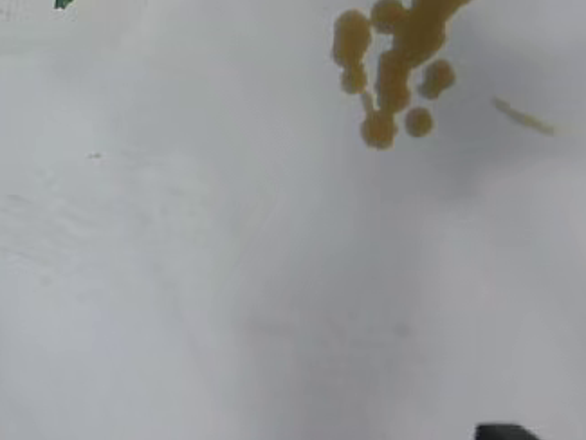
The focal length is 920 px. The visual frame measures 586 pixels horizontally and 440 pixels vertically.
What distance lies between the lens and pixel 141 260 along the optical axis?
0.366 meters

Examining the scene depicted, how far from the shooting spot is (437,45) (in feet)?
0.994

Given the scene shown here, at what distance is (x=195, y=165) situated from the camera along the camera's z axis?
13.82 inches

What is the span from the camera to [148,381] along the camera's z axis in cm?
36.9

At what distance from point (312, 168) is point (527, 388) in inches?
4.03

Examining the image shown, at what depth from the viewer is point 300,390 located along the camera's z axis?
33.8 centimetres

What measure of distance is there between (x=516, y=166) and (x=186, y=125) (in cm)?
12.4

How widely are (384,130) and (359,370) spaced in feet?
0.276

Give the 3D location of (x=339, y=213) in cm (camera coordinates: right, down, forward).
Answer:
(1.6, -0.2, 32.5)

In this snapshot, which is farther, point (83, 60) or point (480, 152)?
point (83, 60)

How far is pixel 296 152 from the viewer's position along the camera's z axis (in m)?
0.331

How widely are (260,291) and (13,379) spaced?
0.135 m

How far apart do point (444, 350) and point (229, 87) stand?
12.1 cm

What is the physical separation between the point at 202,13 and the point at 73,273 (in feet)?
0.400

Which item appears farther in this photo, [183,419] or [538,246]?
[183,419]

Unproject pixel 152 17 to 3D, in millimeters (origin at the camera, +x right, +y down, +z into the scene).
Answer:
(-54, -77, 353)

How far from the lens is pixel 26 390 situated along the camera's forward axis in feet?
1.310

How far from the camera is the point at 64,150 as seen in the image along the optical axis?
38.1 cm

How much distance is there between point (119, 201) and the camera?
0.369m

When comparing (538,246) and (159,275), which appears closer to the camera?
(538,246)

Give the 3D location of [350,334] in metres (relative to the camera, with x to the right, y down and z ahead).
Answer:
(0.020, 0.040, 0.327)
